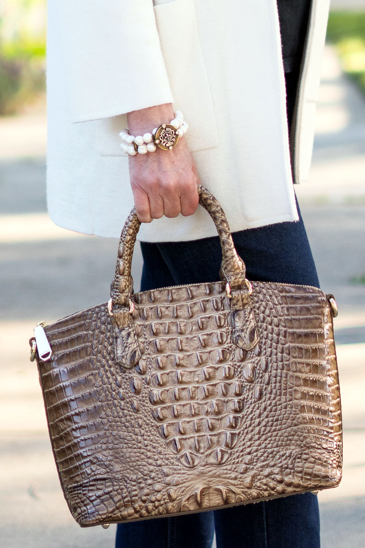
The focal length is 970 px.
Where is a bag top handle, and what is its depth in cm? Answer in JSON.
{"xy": [129, 242], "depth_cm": 116.5}
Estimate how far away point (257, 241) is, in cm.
122.1
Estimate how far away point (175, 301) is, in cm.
117.0
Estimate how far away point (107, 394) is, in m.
1.153
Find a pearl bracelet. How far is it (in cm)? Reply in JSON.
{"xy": [155, 137], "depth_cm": 111.1}
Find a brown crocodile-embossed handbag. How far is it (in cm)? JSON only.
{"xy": [192, 392], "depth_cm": 114.6}
